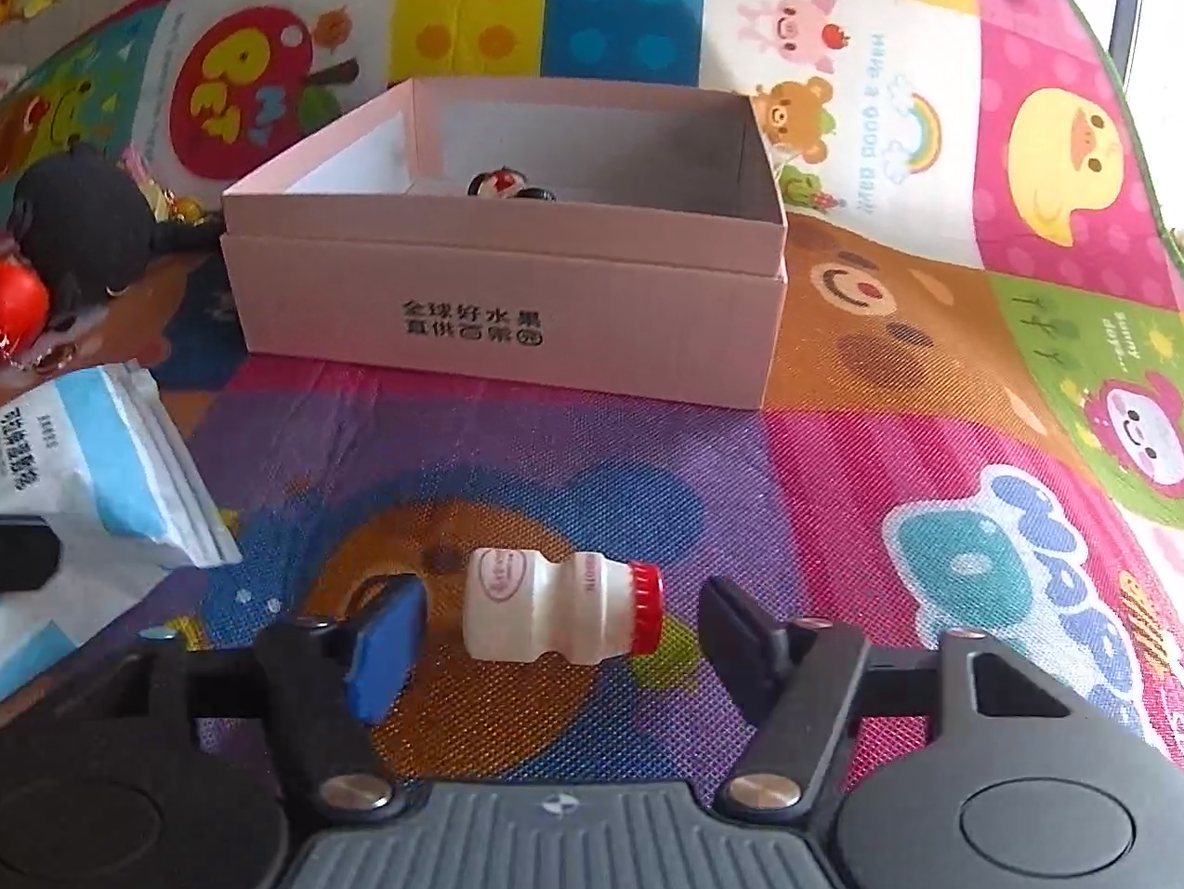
Looking at the little white plastic bottle, how wide is it?
=> Approx. 2.2 centimetres
Is the little white plastic bottle nearer to the camera than the pink cardboard box, or the other way round?
=> The little white plastic bottle
what depth is the woven play mat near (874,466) at
=> Approx. 20.7 centimetres
